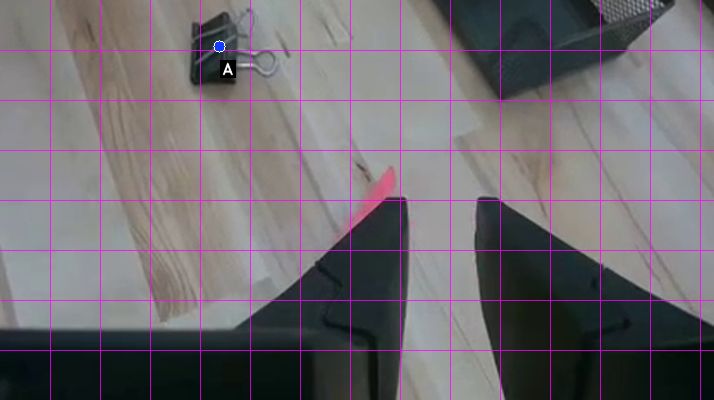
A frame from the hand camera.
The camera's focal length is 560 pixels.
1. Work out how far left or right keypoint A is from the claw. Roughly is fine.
Left by 9 centimeters.
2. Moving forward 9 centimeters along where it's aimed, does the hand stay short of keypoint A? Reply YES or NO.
YES.
